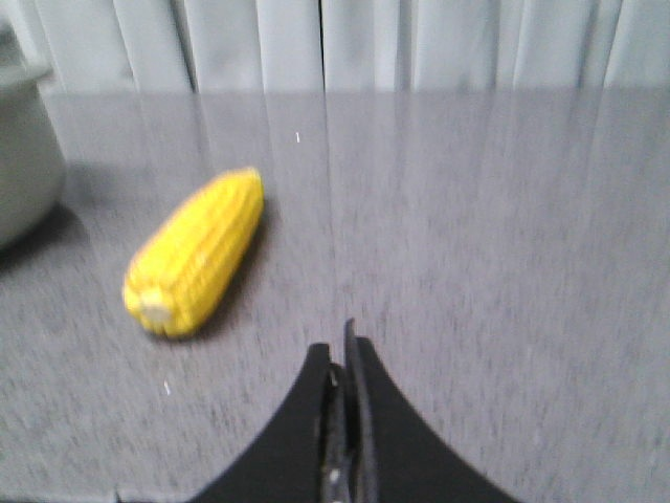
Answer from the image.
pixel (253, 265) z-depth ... 35.9 cm
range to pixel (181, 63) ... 76.4 cm
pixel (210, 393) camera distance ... 25.8 cm
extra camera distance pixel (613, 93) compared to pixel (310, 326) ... 39.1 cm
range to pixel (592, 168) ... 48.2 cm
